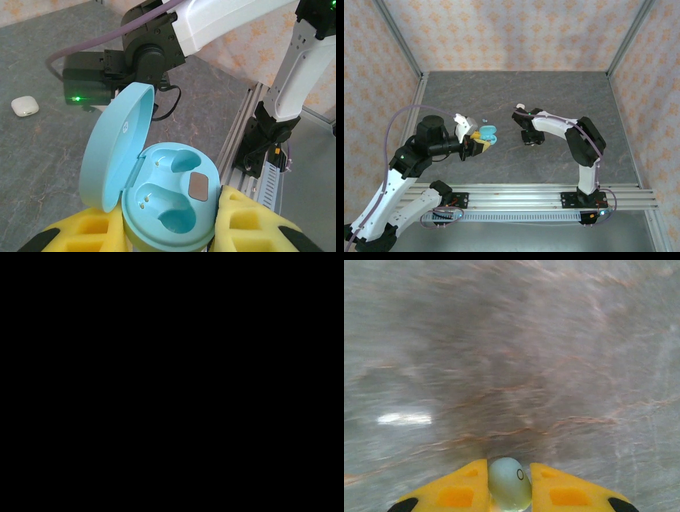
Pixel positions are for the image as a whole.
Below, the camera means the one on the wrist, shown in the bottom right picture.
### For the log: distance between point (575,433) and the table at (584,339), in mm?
about 40 mm

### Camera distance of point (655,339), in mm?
about 85 mm

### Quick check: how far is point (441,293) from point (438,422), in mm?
about 47 mm

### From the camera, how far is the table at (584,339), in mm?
about 82 mm

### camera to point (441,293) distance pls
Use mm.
about 71 mm

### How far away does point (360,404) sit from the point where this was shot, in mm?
about 81 mm

